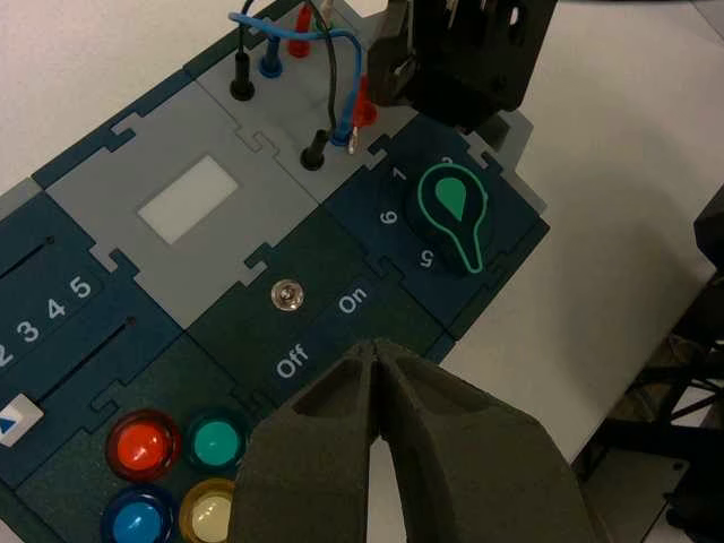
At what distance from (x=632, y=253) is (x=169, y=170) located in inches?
15.16

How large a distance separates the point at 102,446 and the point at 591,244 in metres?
0.390

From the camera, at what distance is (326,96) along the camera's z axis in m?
0.289

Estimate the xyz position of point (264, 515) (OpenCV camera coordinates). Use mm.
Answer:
(-14, 34, 68)

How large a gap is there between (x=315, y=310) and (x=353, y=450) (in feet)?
0.604

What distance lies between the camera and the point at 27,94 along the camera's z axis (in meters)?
0.326

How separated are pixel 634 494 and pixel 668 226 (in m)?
0.279

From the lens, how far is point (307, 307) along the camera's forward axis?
25.9 centimetres

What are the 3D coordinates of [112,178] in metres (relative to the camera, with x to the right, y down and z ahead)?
(-0.128, -0.048, 0.247)

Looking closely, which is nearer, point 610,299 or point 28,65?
point 28,65

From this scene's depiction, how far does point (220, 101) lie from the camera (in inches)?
10.67

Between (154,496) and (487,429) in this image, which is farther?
(154,496)

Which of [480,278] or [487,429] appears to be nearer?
[487,429]

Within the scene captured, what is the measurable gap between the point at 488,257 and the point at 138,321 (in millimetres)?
196

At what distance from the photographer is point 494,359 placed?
1.240 feet

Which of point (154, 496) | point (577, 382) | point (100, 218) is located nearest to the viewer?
point (154, 496)

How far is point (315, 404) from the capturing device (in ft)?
0.308

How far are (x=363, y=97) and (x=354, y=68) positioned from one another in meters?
0.023

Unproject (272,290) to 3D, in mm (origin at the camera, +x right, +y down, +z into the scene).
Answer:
(-47, 10, 256)

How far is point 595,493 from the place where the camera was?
0.561 metres

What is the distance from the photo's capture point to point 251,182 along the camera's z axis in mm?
266

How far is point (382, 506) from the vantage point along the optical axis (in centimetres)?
32.9

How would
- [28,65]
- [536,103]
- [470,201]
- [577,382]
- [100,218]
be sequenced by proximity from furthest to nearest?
[536,103]
[577,382]
[28,65]
[470,201]
[100,218]
